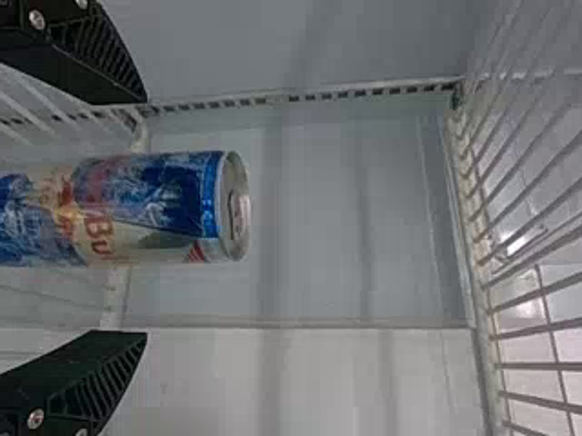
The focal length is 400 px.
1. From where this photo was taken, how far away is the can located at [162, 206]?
Roughly 16.3cm.
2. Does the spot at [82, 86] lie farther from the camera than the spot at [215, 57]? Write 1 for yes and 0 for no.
0
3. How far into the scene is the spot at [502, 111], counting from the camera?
Roughly 23.9cm.
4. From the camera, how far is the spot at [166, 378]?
Roughly 29.2cm.
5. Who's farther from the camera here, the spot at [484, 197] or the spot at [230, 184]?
The spot at [484, 197].
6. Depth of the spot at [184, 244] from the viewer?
Roughly 16.7cm.
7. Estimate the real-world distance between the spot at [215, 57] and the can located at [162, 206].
Roughly 18.0cm.
